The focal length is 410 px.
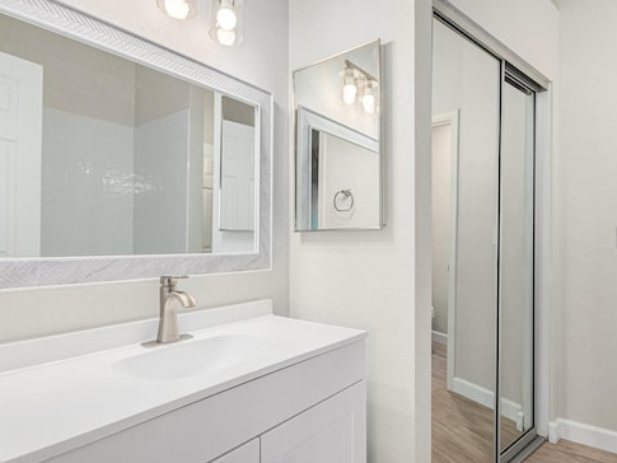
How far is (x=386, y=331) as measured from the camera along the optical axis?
139 centimetres

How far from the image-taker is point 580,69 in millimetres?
2216

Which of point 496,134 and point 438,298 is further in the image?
point 496,134

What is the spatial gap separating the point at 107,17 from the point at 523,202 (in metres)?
2.07

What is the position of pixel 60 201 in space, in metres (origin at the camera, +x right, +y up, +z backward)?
(-0.65, 0.08, -1.11)

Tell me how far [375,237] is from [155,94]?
2.81 ft

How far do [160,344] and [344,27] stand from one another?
128 cm

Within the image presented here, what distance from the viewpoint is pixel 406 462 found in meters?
1.32

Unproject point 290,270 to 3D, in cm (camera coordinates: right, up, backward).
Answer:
(-7, -17, -173)

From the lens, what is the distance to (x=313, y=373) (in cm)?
110

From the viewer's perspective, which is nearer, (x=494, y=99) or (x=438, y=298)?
(x=438, y=298)

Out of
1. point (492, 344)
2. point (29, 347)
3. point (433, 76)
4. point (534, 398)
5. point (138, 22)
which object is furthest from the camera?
point (534, 398)

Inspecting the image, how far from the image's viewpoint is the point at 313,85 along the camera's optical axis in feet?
5.32

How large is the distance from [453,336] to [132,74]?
1.48m

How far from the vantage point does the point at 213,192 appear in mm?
1462

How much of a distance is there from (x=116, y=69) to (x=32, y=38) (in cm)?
21

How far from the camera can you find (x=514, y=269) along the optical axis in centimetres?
207

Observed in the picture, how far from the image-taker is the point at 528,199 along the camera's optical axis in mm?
2253

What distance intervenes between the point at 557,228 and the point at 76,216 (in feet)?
7.64

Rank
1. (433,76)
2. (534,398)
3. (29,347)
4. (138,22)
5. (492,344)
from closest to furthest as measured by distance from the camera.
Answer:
(29,347) → (138,22) → (433,76) → (492,344) → (534,398)

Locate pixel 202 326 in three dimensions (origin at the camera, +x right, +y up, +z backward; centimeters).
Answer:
(-35, -32, -137)

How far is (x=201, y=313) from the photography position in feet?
4.48
